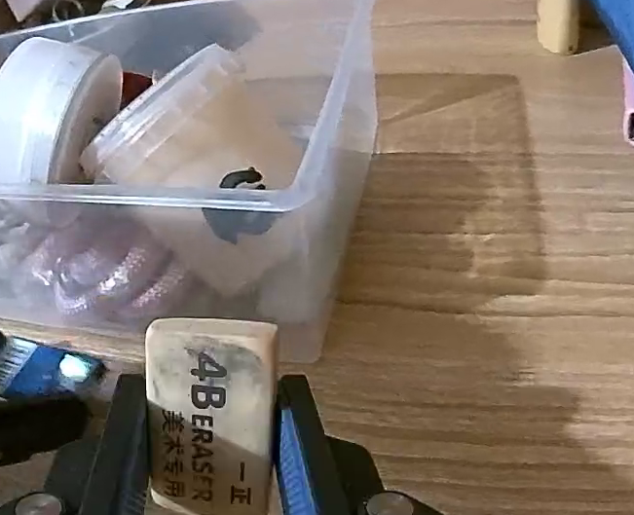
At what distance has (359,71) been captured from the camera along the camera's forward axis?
0.703ft

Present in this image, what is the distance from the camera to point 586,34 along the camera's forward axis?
1.162ft

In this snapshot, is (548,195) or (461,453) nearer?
(461,453)

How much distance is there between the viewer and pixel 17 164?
0.17 m

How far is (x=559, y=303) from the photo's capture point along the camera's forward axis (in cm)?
20.4

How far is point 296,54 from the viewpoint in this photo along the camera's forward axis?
11.28 inches

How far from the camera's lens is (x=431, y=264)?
22.8 centimetres

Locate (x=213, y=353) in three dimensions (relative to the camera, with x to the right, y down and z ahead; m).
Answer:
(-0.019, 0.018, 0.109)

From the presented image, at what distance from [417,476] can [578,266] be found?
0.342 feet

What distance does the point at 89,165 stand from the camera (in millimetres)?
178

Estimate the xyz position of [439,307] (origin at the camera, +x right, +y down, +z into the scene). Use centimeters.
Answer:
(4.4, 1.7, 21.1)

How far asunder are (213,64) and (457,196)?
12.4 cm

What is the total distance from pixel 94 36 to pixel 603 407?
11.64 inches

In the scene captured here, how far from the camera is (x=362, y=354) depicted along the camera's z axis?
0.20m

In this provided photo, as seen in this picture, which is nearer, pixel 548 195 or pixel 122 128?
pixel 122 128

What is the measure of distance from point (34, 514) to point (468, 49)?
357mm

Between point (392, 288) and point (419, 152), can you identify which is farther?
point (419, 152)

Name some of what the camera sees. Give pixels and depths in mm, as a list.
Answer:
- worn white eraser [210, 413]: 110 mm
